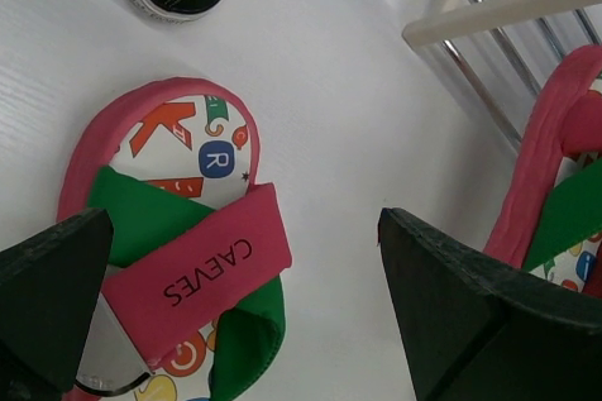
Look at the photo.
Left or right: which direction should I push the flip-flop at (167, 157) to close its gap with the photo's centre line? right
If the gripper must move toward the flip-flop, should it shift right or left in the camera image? left
